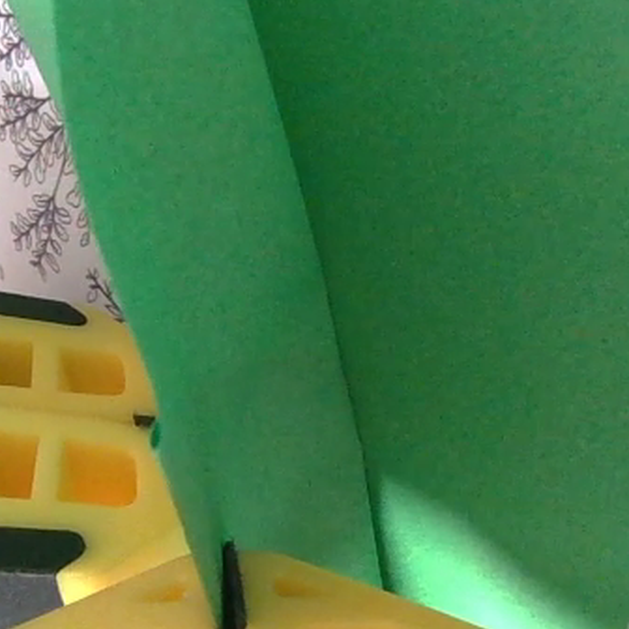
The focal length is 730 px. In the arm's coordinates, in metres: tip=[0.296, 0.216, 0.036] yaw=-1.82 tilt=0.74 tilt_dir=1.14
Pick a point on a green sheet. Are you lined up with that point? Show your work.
Green sheet: pixel (534, 68)
Spot straight below the gripper: (339, 499)
Gap right in the picture ≈ 0.022 m
Gap up in the picture ≈ 0.062 m
Picture right, in the arm's axes = (cos(yaw), sin(yaw)) = (cos(-1.82), sin(-1.82)) = (-0.247, -0.969)
Picture up, in the arm's axes = (-sin(yaw), cos(yaw)) = (0.969, -0.247)
Move = gap right · picture right + gap up · picture up = 0.022 · (-0.247, -0.969) + 0.062 · (0.969, -0.247) = (0.055, -0.037) m
New position = tip + move = (0.296, 0.216) + (0.055, -0.037) = (0.351, 0.179) m
Distance to move = √(0.055² + (-0.037)²) = 0.066 m
Lined up (within 0.02 m)? 0.066 ≥ 0.02, so no
